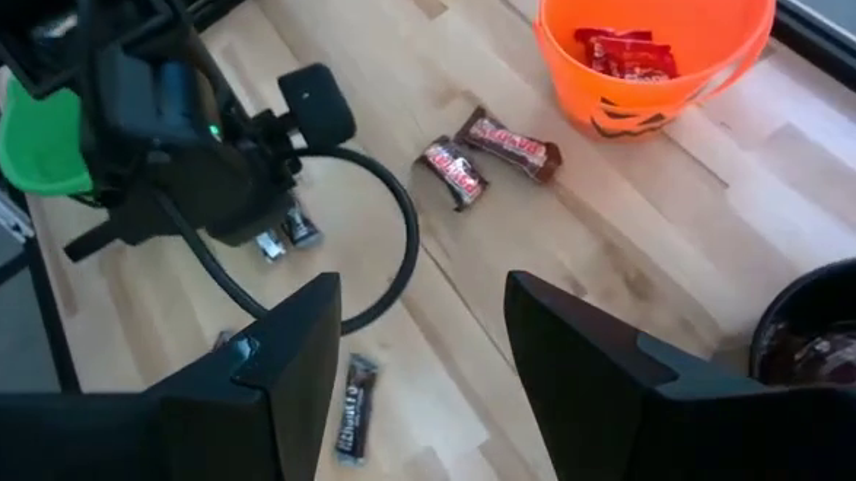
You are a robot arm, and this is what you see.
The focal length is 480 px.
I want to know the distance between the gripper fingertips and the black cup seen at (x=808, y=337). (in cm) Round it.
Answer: About 33 cm.
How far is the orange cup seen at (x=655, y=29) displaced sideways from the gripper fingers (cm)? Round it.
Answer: Looks like 23 cm to the right.
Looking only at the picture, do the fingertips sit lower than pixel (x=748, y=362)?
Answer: No.
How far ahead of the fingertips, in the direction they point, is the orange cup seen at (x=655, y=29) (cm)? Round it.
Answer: Still 36 cm.
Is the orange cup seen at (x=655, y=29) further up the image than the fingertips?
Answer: Yes.
